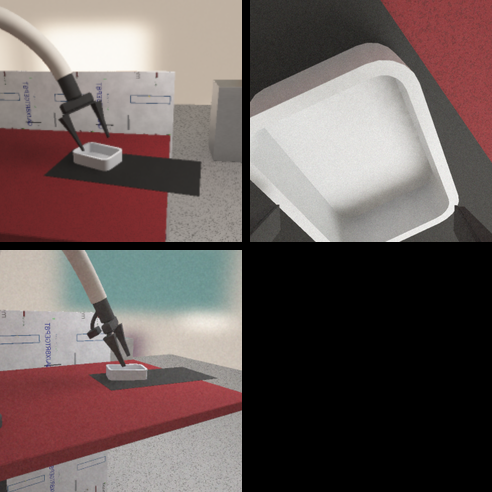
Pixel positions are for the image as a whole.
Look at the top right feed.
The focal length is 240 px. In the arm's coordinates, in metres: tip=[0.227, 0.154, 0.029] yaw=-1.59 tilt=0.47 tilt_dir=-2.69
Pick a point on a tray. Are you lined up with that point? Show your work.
Tray: at (348, 149)
Going straight down, the gripper lands at: (355, 152)
Error right in the picture ≈ -0.005 m
Error up in the picture ≈ 0.004 m
Picture right, in the arm's axes = (cos(yaw), sin(yaw)) = (cos(-1.59), sin(-1.59)) = (-0.019, -1.000)
Picture up, in the arm's axes = (-sin(yaw), cos(yaw)) = (1.000, -0.019)
Move = error right × picture right + error up × picture up = -0.005 × (-0.019, -1.000) + 0.004 × (1.000, -0.019) = (0.004, 0.005) m
New position = tip + move = (0.227, 0.154) + (0.004, 0.005) = (0.231, 0.159) m
Distance to move = √(0.004² + 0.005²) = 0.006 m
Lined up (within 0.02 m)? 0.006 < 0.02, so yes
